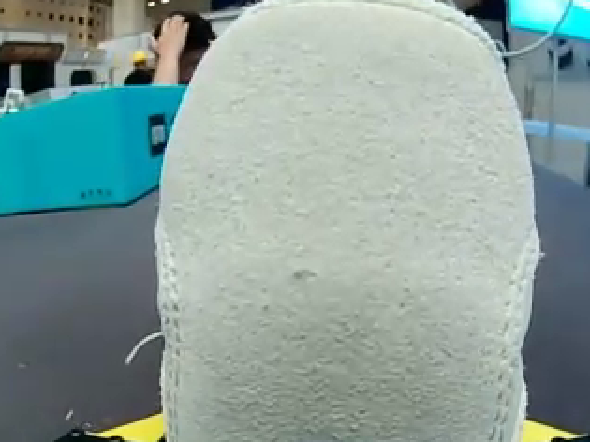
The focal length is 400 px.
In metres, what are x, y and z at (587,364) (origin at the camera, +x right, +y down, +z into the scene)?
(0.138, 0.065, 0.142)

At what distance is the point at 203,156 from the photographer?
56 millimetres

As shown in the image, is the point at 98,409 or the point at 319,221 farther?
the point at 98,409

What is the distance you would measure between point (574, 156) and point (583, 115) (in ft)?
1.887

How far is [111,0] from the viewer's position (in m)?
6.134

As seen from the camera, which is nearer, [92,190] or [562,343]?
[562,343]

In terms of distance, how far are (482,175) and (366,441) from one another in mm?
42

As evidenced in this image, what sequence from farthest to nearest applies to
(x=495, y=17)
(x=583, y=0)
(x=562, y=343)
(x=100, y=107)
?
1. (x=495, y=17)
2. (x=583, y=0)
3. (x=100, y=107)
4. (x=562, y=343)

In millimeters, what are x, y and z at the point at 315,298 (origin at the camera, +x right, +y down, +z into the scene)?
(3, 10, 52)

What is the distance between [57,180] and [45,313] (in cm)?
29.1

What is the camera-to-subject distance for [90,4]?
19.898ft

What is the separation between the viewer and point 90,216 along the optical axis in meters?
0.413

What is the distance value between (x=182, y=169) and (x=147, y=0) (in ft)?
24.879

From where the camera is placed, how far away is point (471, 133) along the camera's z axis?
50 millimetres

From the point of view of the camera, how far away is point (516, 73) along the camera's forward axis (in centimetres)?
420.3

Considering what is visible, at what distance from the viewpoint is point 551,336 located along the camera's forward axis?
0.550ft

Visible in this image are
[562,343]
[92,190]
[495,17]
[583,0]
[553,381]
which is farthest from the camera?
[495,17]

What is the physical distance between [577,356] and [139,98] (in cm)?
50.2

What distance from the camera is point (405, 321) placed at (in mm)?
50

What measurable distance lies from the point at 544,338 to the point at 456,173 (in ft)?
0.556

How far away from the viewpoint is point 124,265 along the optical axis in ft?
0.910

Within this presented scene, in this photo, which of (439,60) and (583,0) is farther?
(583,0)

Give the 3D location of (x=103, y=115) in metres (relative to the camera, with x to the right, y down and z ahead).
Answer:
(-0.220, -0.125, 0.407)
